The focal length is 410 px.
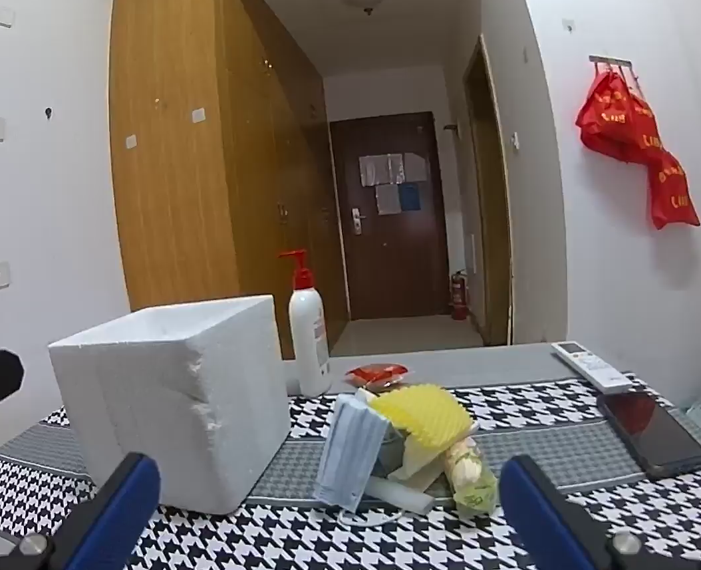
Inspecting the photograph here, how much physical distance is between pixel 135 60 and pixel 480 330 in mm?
3030

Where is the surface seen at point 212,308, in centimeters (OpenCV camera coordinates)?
(-15.6, 2.4, 44.4)

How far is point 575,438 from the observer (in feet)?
1.16

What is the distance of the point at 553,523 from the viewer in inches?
2.79

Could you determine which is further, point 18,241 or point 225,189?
point 225,189

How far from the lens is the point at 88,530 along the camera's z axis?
0.200ft

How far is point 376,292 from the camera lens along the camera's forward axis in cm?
407.3

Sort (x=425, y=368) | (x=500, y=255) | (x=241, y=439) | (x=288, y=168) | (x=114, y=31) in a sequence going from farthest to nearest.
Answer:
1. (x=500, y=255)
2. (x=288, y=168)
3. (x=114, y=31)
4. (x=425, y=368)
5. (x=241, y=439)

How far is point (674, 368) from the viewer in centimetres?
127.9

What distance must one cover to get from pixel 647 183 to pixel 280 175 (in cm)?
186.0

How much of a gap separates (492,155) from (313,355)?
2578 millimetres

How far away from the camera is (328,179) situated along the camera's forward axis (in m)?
3.77

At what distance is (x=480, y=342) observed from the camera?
3058 mm

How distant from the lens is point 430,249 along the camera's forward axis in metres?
3.95

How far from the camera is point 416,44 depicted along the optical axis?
10.323 feet

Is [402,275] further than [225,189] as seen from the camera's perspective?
Yes

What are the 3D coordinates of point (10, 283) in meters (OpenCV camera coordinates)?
(-1.139, -0.053, 1.029)

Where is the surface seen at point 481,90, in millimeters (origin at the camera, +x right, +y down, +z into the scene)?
(931, -1398, 2562)

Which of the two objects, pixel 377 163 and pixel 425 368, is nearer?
pixel 425 368

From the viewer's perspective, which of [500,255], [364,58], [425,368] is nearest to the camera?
[425,368]

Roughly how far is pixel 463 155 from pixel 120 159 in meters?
2.67

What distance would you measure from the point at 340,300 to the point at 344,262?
0.50m

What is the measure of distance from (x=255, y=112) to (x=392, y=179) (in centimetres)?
216.2
